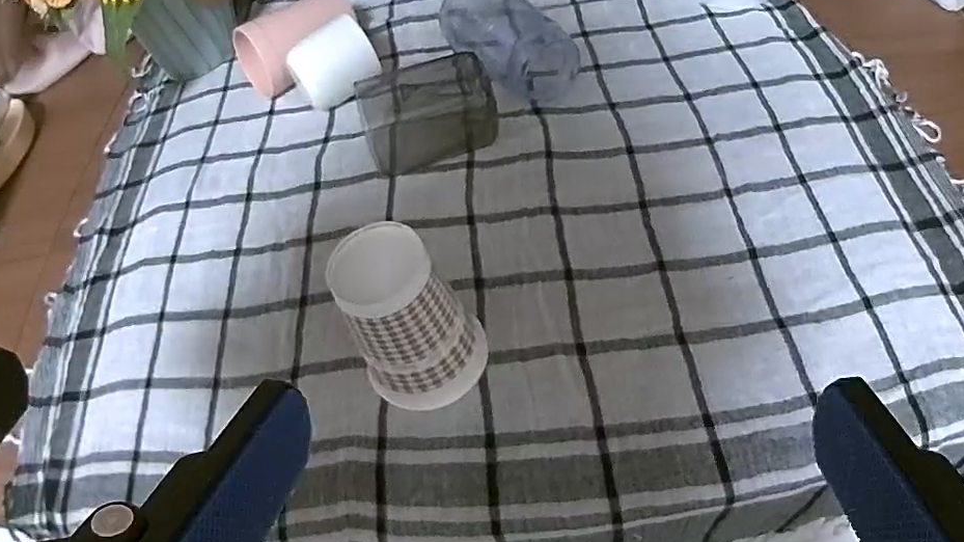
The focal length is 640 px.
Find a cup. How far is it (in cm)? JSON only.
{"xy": [421, 345], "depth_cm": 30.8}
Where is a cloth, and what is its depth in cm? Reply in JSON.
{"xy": [726, 227], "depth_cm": 40.9}
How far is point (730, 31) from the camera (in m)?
0.555
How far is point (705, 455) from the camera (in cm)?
31.1
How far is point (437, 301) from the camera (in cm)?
30.7
